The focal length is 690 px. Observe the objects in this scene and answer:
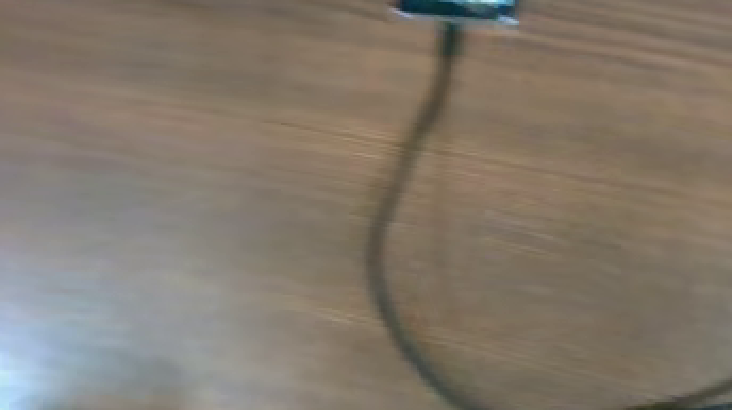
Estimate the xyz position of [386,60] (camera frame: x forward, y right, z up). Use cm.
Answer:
(40.7, 1.3, 8.3)

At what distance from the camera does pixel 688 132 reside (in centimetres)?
35.0

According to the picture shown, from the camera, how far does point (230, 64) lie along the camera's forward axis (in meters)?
0.435

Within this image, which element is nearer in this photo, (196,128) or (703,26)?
(703,26)

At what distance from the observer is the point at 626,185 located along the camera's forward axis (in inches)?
13.99

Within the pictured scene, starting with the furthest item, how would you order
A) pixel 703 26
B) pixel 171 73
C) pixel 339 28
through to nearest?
pixel 171 73, pixel 339 28, pixel 703 26

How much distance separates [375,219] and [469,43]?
0.114 metres

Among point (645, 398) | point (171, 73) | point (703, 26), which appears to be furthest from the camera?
point (171, 73)

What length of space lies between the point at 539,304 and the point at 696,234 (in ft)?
0.299

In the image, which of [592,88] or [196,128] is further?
[196,128]

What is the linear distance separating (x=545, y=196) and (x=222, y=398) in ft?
0.700

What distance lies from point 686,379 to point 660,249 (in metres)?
0.068

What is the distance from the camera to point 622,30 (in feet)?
1.213

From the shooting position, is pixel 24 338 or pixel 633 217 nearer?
pixel 633 217

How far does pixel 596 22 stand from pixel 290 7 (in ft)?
0.595

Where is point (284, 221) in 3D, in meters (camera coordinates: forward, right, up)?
(0.408, -0.045, -0.010)

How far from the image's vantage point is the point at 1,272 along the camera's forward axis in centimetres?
45.5

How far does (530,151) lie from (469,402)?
14.0 cm

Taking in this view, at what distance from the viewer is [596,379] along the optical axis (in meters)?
0.344

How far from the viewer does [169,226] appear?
1.406 ft

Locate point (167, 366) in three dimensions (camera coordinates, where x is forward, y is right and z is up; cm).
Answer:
(41.4, -11.2, -9.3)

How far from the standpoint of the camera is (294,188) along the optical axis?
1.345 feet

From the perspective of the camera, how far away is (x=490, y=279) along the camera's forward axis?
14.52 inches
